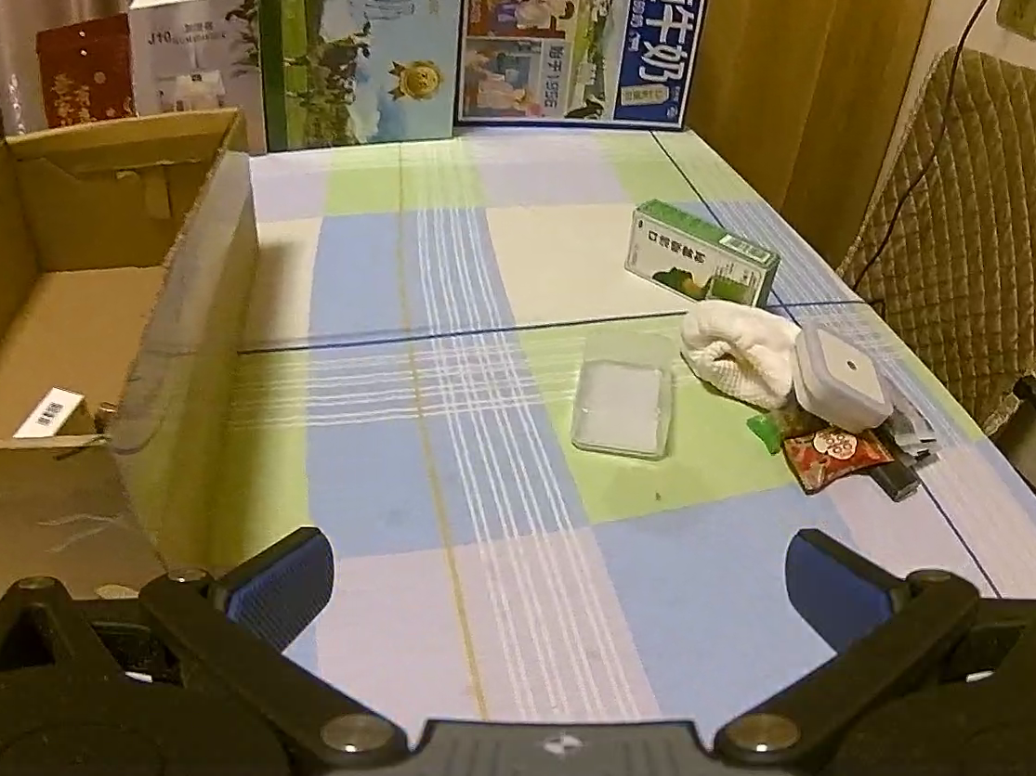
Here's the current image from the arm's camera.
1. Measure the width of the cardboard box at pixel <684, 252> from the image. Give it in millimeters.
61 mm
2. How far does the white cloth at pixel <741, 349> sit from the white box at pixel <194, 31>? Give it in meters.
0.582 m
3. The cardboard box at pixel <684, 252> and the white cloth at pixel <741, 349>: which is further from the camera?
The cardboard box
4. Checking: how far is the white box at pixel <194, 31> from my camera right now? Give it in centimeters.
55.3 cm
